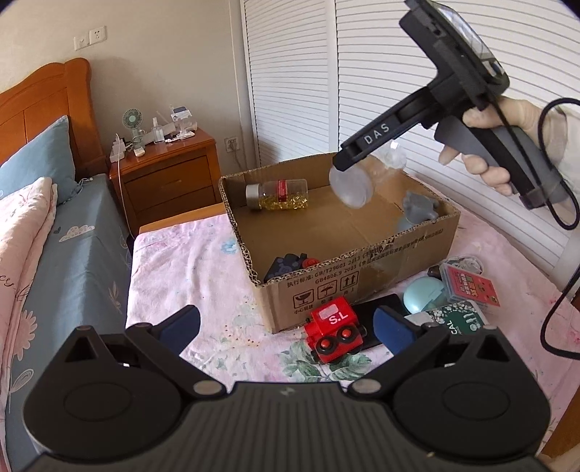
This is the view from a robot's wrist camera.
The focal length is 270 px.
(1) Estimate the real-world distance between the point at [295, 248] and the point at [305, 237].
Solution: 2.6cm
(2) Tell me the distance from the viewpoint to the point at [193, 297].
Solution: 30.8cm
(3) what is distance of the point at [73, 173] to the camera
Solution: 81.9cm
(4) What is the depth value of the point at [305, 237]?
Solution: 36.1cm
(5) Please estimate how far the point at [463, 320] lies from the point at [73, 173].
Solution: 125.3cm
